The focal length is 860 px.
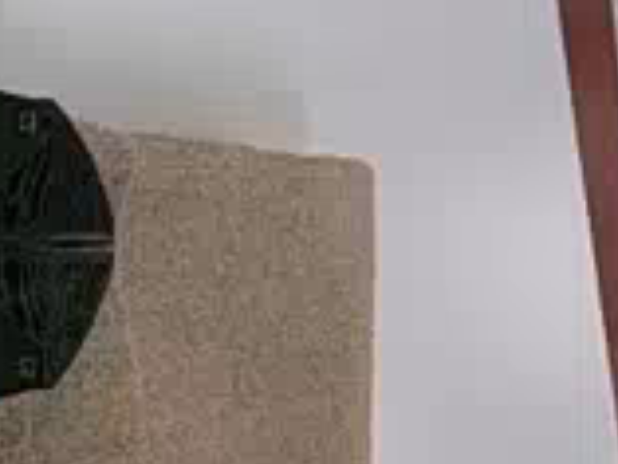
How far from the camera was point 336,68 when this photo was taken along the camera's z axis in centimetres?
33.4

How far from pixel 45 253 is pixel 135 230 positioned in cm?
4.6

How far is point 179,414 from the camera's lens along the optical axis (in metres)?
0.230

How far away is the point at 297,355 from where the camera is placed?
26.3cm

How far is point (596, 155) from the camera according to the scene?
2.776m

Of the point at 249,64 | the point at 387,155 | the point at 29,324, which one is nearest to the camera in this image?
the point at 29,324

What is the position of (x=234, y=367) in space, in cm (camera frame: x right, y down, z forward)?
(-2.0, 3.8, 24.2)

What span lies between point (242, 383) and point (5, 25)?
0.115 m

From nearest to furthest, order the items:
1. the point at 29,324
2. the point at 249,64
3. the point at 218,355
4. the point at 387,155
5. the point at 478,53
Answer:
1. the point at 29,324
2. the point at 218,355
3. the point at 249,64
4. the point at 387,155
5. the point at 478,53

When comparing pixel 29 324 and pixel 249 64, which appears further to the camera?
pixel 249 64

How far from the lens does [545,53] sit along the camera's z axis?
1.578ft

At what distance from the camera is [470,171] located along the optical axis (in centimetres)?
41.2

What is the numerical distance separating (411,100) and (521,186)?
11.1 cm

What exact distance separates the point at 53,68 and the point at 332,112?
12.1 cm

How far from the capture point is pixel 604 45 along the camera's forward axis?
9.074 feet

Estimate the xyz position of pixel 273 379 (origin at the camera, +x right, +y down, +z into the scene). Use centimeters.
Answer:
(-1.0, 4.4, 25.5)

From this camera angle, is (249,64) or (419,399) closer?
(249,64)

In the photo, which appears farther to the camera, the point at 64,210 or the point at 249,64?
the point at 249,64

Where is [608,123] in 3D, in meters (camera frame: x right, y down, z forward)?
(1.008, -0.365, 2.784)

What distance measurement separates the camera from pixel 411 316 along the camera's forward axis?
0.369 metres

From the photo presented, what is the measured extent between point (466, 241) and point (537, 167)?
91 mm

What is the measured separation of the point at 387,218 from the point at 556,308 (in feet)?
0.569

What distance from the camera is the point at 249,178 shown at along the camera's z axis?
24.2 centimetres
